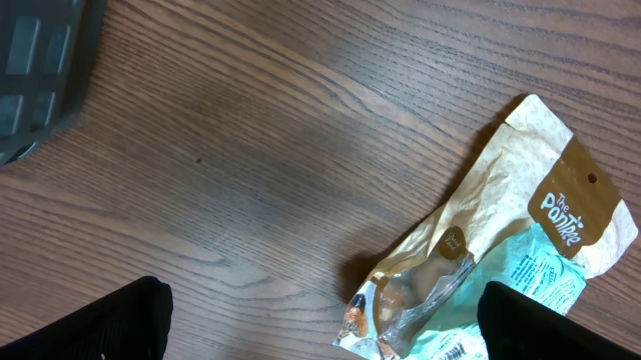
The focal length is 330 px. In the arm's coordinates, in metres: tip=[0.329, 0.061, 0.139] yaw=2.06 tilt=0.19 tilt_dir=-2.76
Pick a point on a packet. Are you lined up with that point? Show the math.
Packet: pixel (535, 181)
Going straight down, the gripper lands at: (315, 174)
Gap right in the image ~ 0.149 m
Gap up in the image ~ 0.001 m
Image right, in the arm's axes = (cos(yaw), sin(yaw)) = (cos(2.06), sin(2.06)) = (-0.470, 0.883)
Image up, in the arm's axes = (-sin(yaw), cos(yaw)) = (-0.883, -0.470)
Move = gap right * image right + gap up * image up = 0.149 * (-0.470, 0.883) + 0.001 * (-0.883, -0.470) = (-0.071, 0.131) m
New position = tip + move = (0.329, 0.061) + (-0.071, 0.131) = (0.258, 0.192) m
Distance to move = sqrt((-0.071)**2 + 0.131**2) = 0.149 m
Lined up (within 0.02 m)? 0.149 >= 0.02, so no
